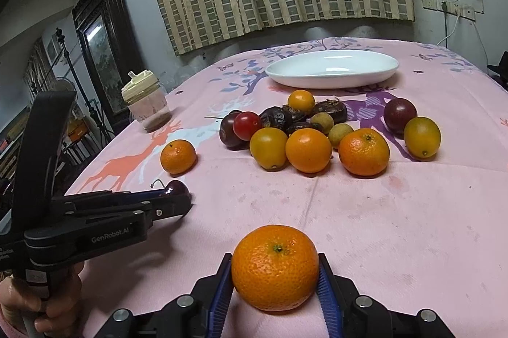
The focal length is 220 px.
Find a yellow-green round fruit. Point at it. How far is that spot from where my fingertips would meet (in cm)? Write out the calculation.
Where the fingertips would meet: at (277, 264), depth ≈ 12.9 cm
Yellow-green round fruit: at (269, 141), depth ≈ 19.3 cm
Forward = object depth - fingertip depth = 19.3 - 12.9 = 6.4 cm
Right of the fingertips ≈ -0.7 cm
Down from the fingertips ≈ -9.1 cm
Total distance = √(forward² + right² + down²) = √(6.4² + (-0.7)² + (-9.1)²) = 11.1 cm
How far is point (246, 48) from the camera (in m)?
1.106
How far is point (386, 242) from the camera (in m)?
0.127
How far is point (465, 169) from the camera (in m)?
0.147
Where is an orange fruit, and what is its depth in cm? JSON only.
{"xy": [275, 262], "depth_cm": 9.5}
